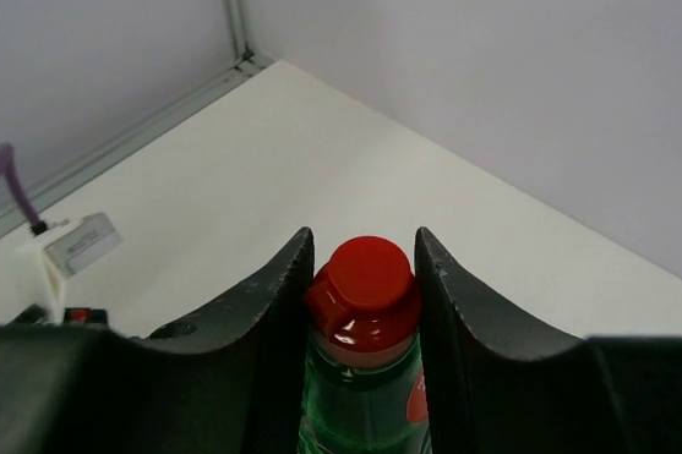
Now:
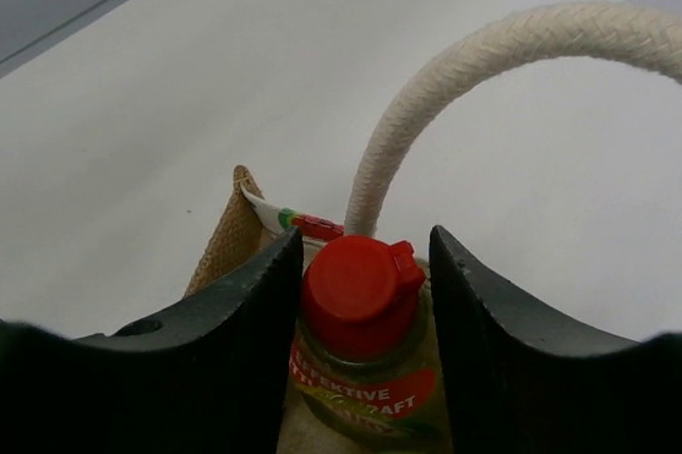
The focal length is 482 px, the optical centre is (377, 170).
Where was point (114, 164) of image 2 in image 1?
[128, 285]
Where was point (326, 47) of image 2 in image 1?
[278, 197]
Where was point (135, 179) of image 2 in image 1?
[144, 296]
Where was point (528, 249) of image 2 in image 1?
hidden
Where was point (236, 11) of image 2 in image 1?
[213, 167]
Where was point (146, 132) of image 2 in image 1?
[150, 261]
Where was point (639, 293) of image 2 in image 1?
hidden
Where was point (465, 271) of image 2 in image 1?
on the gripper
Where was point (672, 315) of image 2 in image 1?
hidden
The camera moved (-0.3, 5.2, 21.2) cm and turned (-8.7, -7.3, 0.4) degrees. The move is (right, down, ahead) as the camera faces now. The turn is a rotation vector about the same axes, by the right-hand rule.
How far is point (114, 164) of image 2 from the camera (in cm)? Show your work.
Same point in image 1: (128, 285)
Lens distortion: small
Without the rotation = (128, 285) rotated by (8.7, 7.3, -0.4) degrees = (207, 207)
Disparity in x = 207 - 114 = 93 px
Pixels from centre = 207 - 377 = -170 px
Depth = (focal length × move right - pixels from centre × move ahead) / disparity = (482 × (-0.3) - (-170) × 21.2) / 93 = (-144.6 - (-3604)) / 93 = 3459.4 / 93 = 37.2 cm
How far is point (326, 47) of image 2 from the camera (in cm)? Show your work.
Same point in image 1: (278, 197)
Lens distortion: small
Without the rotation = (278, 197) rotated by (8.7, 7.3, -0.4) degrees = (341, 124)
Disparity in y = 124 - 47 = 77 px
Pixels from centre = 124 - 170 = -46 px
Depth = (focal length × move down - pixels from centre × move ahead) / disparity = (482 × 5.2 - (-46) × 21.2) / 77 = (2506.4 - (-975.2)) / 77 = 3481.6 / 77 = 45.2 cm
